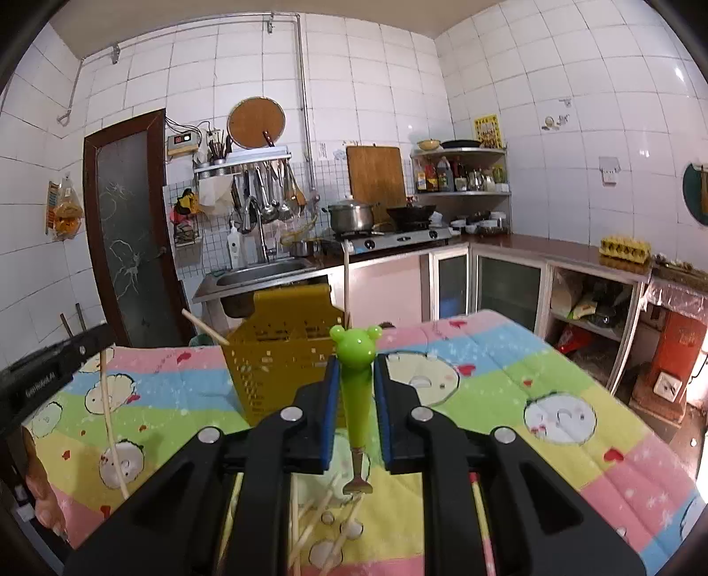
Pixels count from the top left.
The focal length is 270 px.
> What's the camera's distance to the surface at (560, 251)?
45 in
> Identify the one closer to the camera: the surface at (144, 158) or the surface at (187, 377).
the surface at (187, 377)
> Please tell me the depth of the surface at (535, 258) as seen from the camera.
45 in
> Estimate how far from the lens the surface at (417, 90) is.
71 in
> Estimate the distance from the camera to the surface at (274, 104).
55 in
